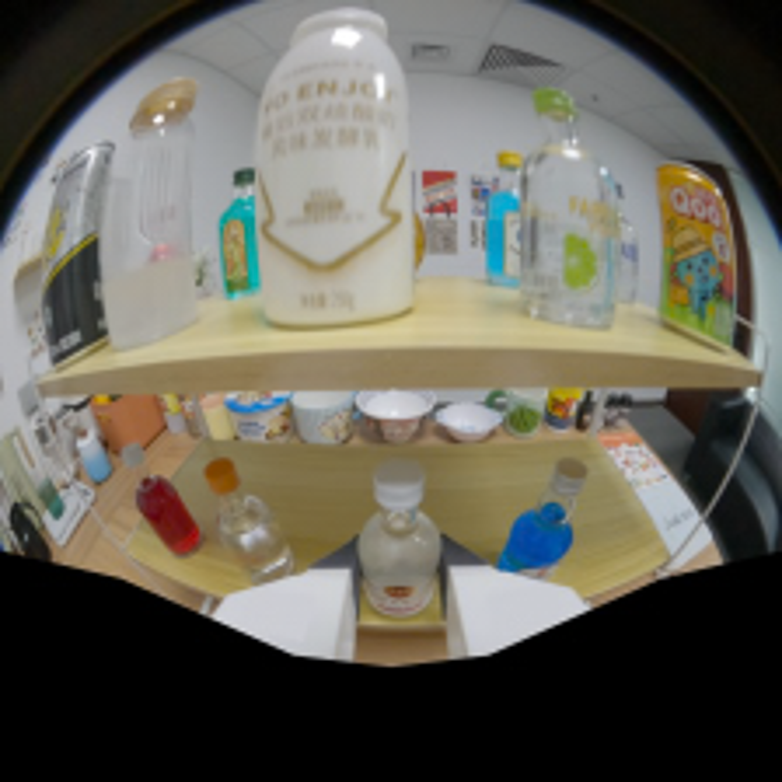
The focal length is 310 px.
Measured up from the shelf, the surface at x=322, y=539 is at 0.000 meters.
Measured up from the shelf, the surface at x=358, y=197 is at 0.207 meters.
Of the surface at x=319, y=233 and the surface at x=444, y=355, the surface at x=444, y=355 is lower.
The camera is 0.190 meters above the shelf.
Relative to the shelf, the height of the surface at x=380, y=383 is 0.161 meters.
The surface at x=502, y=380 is 0.161 meters above the shelf.
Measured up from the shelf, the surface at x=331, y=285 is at 0.182 meters.
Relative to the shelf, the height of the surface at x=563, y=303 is 0.177 meters.
